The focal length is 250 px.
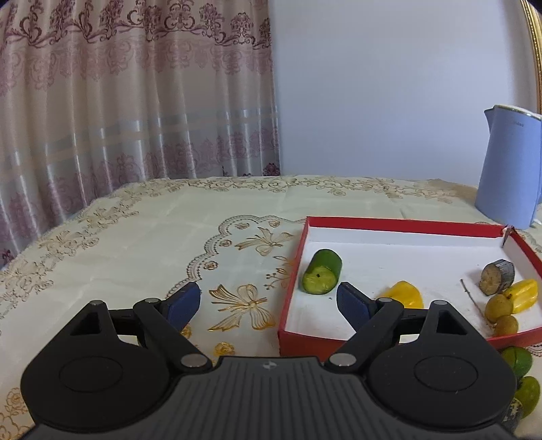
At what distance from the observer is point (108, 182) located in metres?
0.728

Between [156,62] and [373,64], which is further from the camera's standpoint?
[373,64]

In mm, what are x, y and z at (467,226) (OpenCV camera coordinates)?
(270, 3, 268)

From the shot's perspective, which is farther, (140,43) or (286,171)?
(286,171)

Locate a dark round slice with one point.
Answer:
[497,277]

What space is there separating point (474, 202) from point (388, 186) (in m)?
0.213

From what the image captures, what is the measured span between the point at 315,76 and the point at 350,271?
108.5 cm

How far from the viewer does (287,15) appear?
3.084 feet

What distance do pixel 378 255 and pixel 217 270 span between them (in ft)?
0.622

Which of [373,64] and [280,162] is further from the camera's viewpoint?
[280,162]

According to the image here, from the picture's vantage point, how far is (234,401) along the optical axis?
0.047 meters

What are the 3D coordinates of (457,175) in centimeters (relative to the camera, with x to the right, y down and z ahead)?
(82.1, -21.4, 86.6)

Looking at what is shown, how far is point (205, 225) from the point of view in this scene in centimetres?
38.7

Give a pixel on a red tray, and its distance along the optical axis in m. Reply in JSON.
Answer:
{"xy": [403, 224], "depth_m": 0.292}

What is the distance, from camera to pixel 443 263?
0.827 feet

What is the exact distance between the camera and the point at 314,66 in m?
1.012

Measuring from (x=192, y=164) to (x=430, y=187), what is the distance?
31.47 inches

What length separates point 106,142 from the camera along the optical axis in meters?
0.685

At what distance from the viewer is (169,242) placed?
1.122ft

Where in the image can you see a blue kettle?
[508,173]
